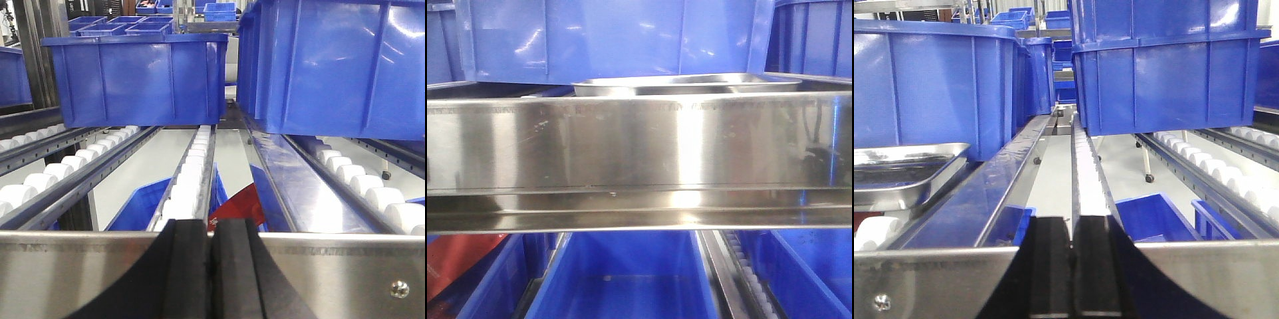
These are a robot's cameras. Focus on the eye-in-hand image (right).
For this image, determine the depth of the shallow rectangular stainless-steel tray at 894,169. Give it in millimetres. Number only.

402

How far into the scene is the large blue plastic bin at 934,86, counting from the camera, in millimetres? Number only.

408

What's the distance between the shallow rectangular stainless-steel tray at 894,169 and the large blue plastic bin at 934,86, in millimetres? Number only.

112

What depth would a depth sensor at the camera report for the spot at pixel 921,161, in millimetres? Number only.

420

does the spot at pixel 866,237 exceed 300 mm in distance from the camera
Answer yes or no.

No.

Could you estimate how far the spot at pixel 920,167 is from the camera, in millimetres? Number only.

408

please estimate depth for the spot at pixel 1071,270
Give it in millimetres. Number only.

87

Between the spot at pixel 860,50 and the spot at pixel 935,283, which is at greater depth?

spot at pixel 860,50

